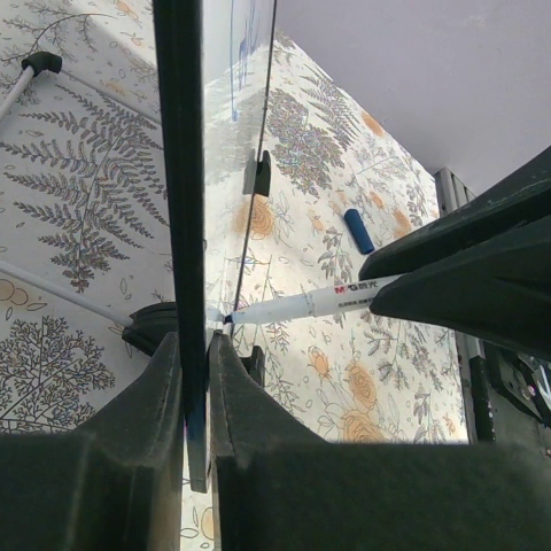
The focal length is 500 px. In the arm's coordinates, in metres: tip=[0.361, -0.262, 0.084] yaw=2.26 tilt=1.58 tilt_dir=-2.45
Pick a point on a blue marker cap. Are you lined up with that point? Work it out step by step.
Blue marker cap: at (359, 230)
Going straight down, the gripper lands at: (93, 431)
Error right in the image ≈ 0.211 m
Error up in the image ≈ 0.233 m
Image right, in the arm's axes = (cos(yaw), sin(yaw)) = (cos(2.26), sin(2.26)) = (-0.636, 0.772)
Image up, in the arm's axes = (-sin(yaw), cos(yaw)) = (-0.772, -0.636)
Move = error right * image right + error up * image up = 0.211 * (-0.636, 0.772) + 0.233 * (-0.772, -0.636) = (-0.314, 0.015) m
Target = tip + move = (0.361, -0.262) + (-0.314, 0.015) = (0.047, -0.247) m
Length of the move = sqrt((-0.314)^2 + 0.015^2) = 0.314 m
Lined up (within 0.02 m)? 0.314 >= 0.02, so no
